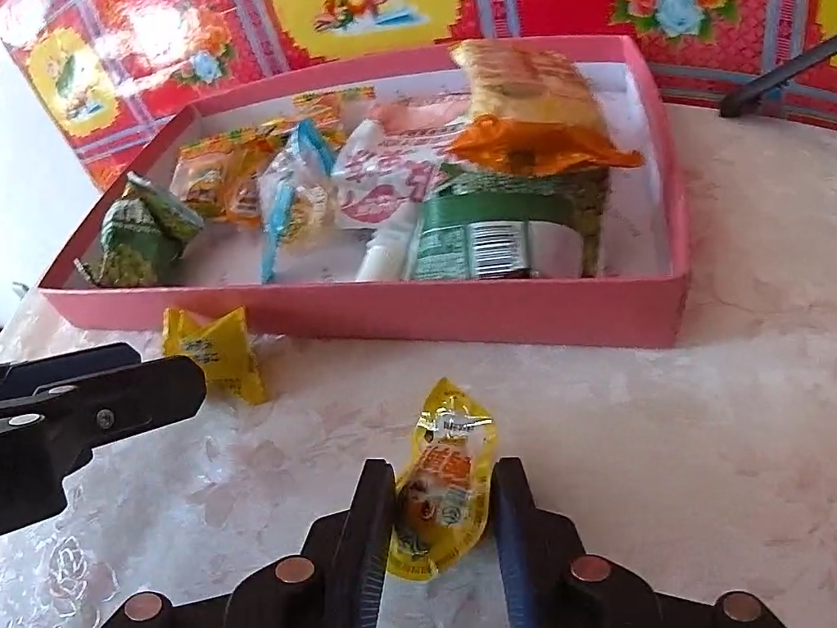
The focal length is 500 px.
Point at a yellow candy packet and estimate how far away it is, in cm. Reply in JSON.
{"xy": [442, 512], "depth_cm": 10.7}
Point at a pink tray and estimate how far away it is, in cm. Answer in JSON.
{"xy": [624, 313], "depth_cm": 12.9}
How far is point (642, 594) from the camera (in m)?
0.068
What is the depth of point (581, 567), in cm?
7.6
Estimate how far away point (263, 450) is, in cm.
14.9
